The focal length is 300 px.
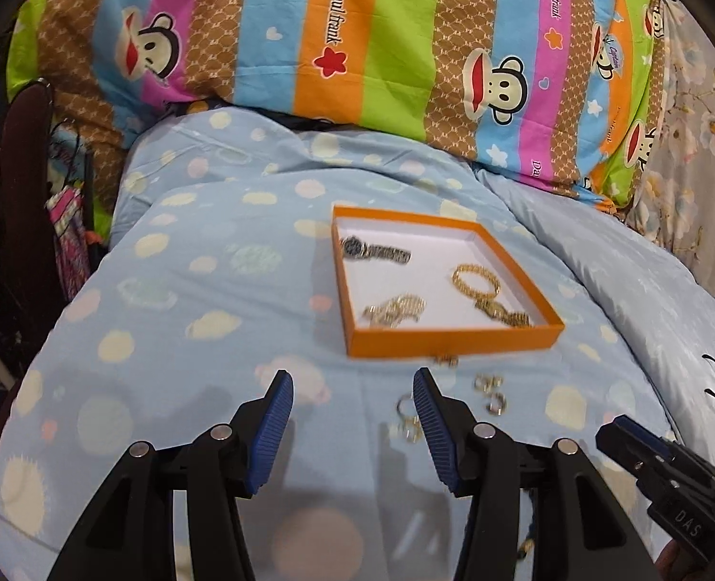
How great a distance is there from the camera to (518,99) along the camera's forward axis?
1.751 feet

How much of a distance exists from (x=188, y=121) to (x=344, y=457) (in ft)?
2.10

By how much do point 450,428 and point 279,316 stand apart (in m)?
0.18

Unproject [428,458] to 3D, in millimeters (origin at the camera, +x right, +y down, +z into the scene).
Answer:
(44, 102, 155)

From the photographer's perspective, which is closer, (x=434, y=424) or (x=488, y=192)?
(x=434, y=424)

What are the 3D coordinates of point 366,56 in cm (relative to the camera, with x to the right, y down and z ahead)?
(2.2, -47.4, 45.7)

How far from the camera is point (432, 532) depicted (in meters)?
0.12

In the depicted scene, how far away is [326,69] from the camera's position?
1.476 feet

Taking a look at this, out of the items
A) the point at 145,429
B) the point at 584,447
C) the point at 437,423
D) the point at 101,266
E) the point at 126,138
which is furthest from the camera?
the point at 126,138

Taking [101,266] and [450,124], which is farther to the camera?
[450,124]

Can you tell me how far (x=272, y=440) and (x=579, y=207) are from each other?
0.92 m

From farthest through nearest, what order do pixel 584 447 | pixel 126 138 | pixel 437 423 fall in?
pixel 126 138, pixel 584 447, pixel 437 423

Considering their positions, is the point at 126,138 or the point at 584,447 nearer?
the point at 584,447

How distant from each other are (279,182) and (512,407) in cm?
43.7

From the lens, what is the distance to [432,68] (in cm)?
46.7

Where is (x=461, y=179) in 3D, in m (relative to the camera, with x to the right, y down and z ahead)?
(0.206, -0.220, 0.530)

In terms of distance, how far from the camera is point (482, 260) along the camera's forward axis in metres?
0.36

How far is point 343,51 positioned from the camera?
440 mm

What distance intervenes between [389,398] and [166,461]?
0.485 ft

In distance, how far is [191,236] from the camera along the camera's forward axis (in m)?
0.30

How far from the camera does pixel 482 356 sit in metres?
0.22

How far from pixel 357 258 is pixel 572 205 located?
28.84 inches

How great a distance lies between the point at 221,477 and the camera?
0.06 m
